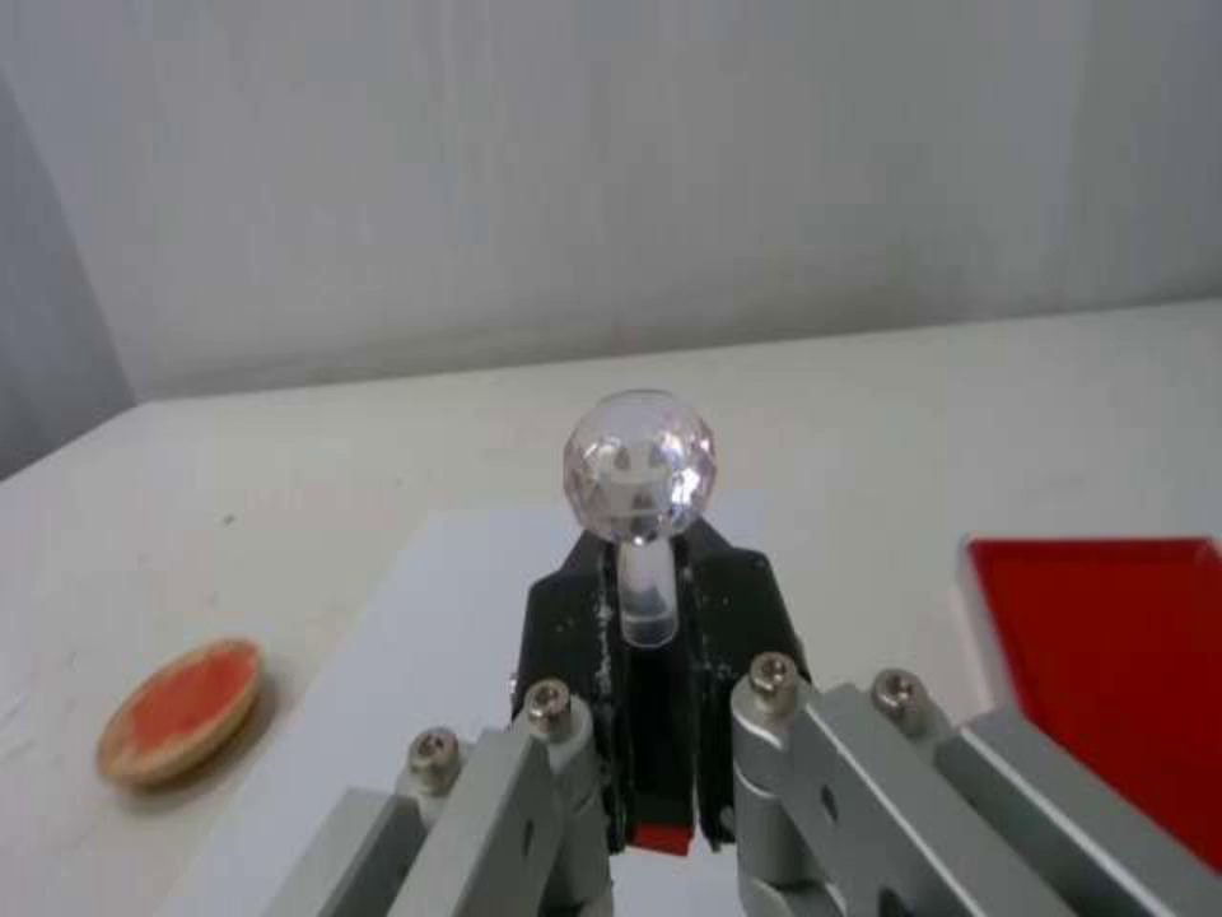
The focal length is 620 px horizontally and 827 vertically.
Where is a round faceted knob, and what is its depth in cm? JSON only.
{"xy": [638, 454], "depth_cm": 10.7}
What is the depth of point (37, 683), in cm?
33.3
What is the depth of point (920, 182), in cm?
44.9
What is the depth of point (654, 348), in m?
0.56
